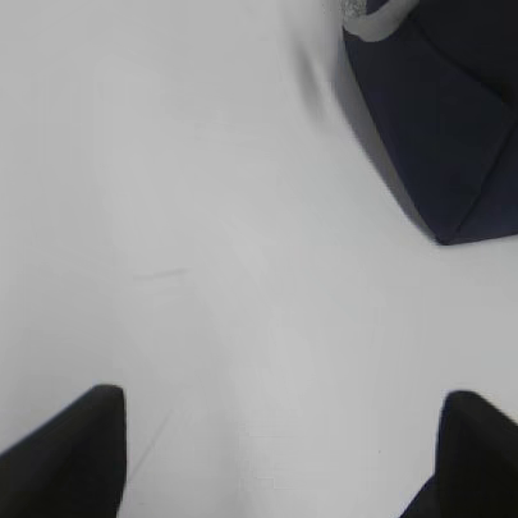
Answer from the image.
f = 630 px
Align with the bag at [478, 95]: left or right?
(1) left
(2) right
2
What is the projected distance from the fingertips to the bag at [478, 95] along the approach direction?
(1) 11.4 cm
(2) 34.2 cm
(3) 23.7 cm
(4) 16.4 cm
3
